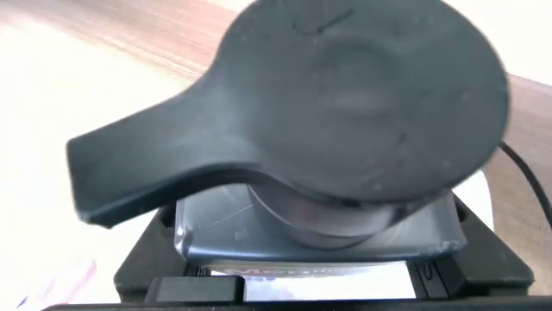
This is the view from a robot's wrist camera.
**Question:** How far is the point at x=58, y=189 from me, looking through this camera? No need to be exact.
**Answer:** 192 mm

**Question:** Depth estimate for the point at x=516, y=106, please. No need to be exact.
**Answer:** 261 mm

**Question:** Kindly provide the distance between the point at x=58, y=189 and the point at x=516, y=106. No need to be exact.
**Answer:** 389 mm

